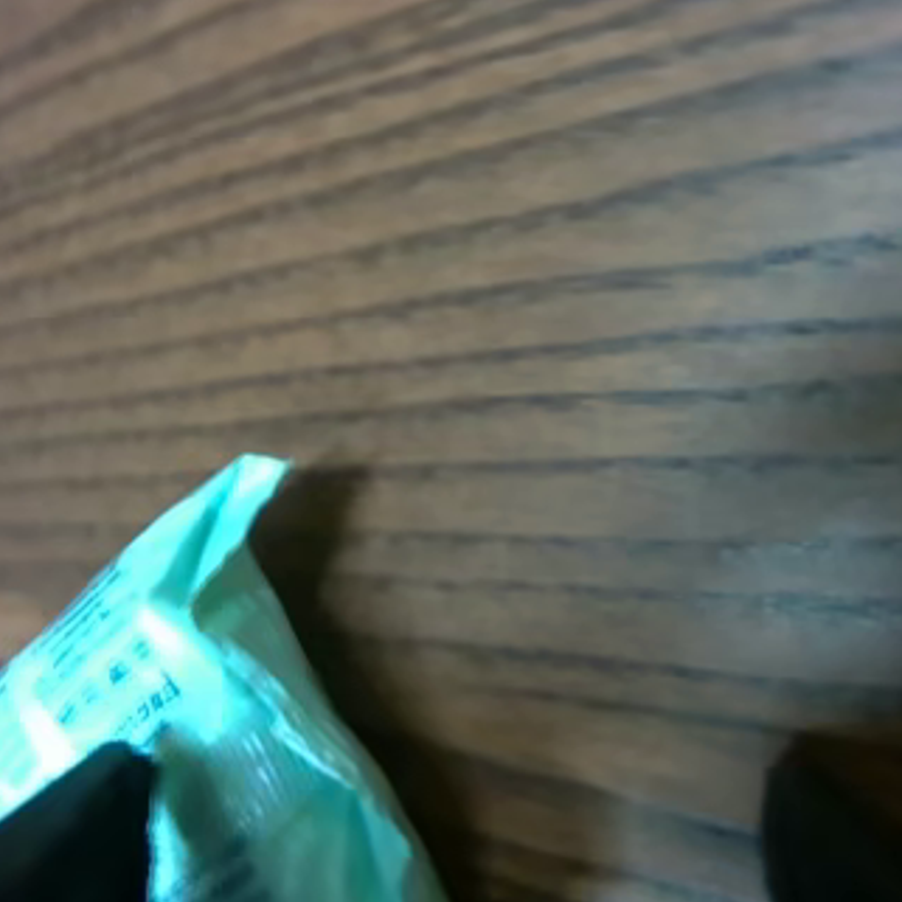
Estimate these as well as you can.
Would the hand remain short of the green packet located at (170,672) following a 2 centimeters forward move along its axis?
No
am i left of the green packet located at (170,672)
No
